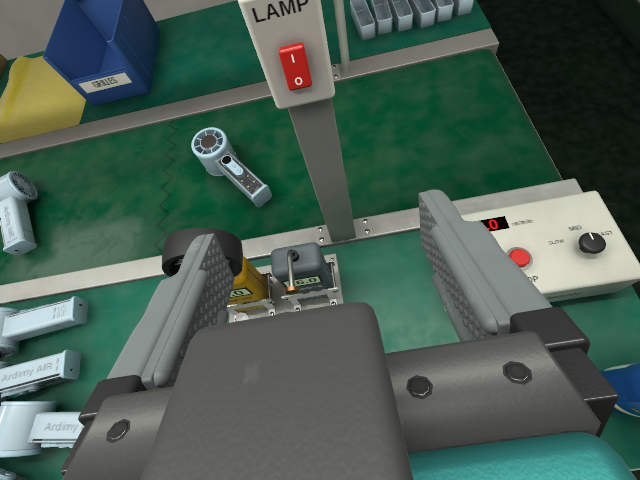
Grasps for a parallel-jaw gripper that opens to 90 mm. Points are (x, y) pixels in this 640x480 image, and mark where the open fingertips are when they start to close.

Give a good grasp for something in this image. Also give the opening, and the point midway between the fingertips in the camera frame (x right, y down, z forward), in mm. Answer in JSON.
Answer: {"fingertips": [[221, 179], [243, 158]], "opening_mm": 54, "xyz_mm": [-149, -122, 588]}

